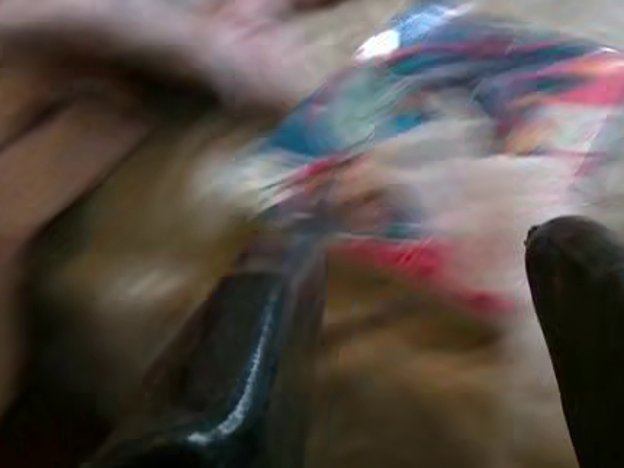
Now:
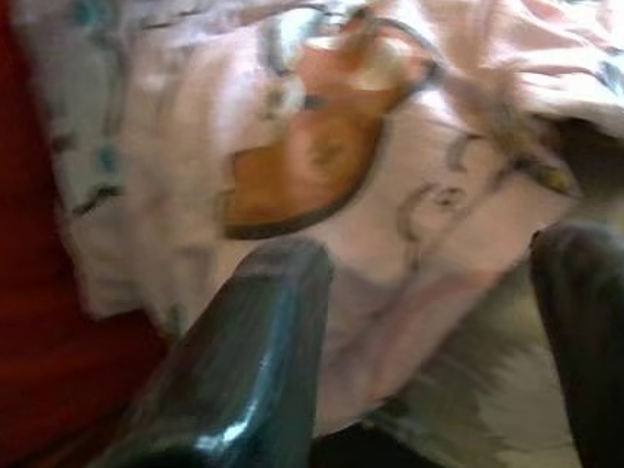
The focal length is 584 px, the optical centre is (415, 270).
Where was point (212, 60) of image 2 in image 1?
out of view
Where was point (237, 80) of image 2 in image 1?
out of view
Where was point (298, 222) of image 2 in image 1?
out of view
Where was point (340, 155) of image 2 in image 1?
out of view
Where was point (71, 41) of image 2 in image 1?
out of view
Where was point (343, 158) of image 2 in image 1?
out of view
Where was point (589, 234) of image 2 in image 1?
on the gripper
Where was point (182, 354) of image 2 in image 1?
on the gripper
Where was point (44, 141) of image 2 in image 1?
out of view
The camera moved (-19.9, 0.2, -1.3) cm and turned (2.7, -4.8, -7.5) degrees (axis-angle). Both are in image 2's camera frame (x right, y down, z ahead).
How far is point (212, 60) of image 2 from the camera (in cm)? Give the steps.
Match in image 1: out of view, so can't triangulate
Depth by eye: about 44.7 cm
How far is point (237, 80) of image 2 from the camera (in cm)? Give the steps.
Match in image 1: out of view, so can't triangulate
Depth by eye: about 43.4 cm
